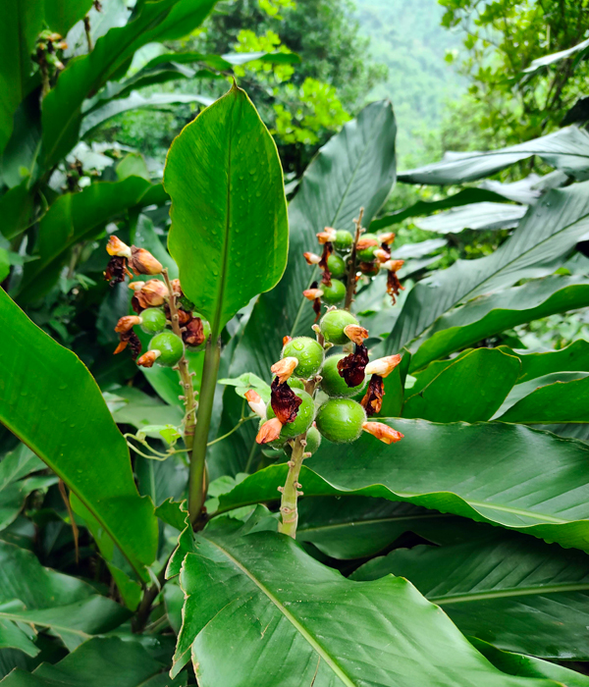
(1) narrower than 0.8 centimeters, the green round fruit seen at x=341, y=420? Write 1 for yes and 0 for no.
Solution: 0
(2) Before I do anything, I need to know how wide the fruit stalk seen at x=292, y=489 is. (Unit: cm) Round it. Digits only.
Solution: 1
(3) Would a 4.4 centimeters slot accommodate the cluster of green fruit seen at x=321, y=389 widthwise? Write 1 for yes and 0 for no.
Solution: 0
(4) At what distance from the camera does the green round fruit seen at x=341, y=420 appear? (Unit: cm) Round it. Digits only.
Solution: 21
(5) Depth estimate for the large green leaf seen at x=296, y=627, please. (Unit: cm) Round it. Digits only.
Solution: 19
(6) The cluster of green fruit seen at x=321, y=389 or the thick green stem seen at x=202, y=427: which one is farther away from the camera?
Solution: thick green stem
